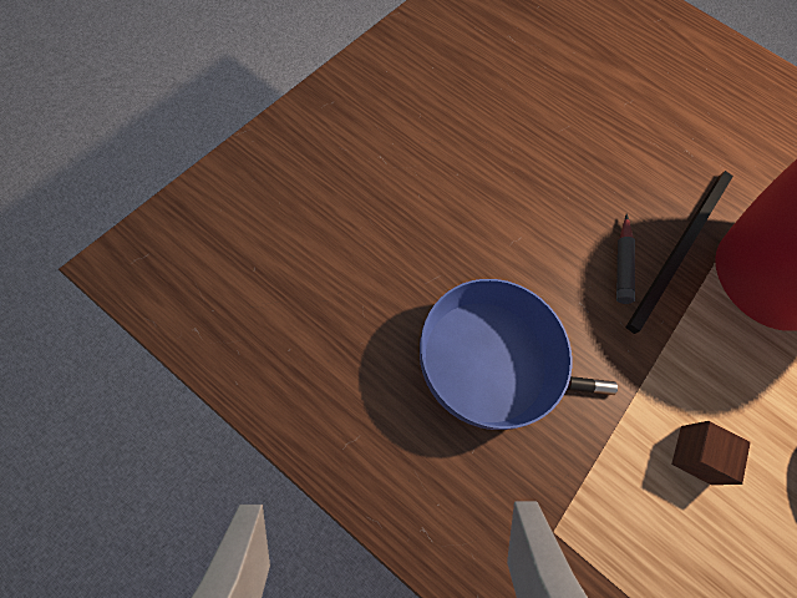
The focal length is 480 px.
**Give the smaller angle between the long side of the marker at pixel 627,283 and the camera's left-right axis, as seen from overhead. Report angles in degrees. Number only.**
79

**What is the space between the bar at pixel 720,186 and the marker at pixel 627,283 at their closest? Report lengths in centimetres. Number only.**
0.9

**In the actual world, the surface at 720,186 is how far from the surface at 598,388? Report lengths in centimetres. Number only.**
33.7

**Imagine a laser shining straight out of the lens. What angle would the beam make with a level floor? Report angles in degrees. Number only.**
67

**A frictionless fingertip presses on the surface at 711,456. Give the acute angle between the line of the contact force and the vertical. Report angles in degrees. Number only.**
0

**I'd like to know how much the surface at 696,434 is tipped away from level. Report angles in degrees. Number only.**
90

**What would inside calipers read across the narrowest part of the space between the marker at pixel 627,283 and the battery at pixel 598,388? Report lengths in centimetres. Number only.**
9.6

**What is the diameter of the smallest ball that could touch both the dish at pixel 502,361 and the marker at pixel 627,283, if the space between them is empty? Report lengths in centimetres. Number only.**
10.1

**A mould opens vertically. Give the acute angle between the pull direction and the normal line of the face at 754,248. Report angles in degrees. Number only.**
80

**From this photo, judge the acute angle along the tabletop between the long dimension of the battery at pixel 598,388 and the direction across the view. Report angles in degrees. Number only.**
5

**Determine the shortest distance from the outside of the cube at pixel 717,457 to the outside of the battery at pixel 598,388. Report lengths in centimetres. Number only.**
7.6

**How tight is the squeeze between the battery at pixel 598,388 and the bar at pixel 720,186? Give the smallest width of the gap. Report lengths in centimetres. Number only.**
6.8

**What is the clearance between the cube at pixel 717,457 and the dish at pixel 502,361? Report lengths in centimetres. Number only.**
13.7

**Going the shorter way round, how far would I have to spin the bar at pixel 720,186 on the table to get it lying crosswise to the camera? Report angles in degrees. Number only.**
52

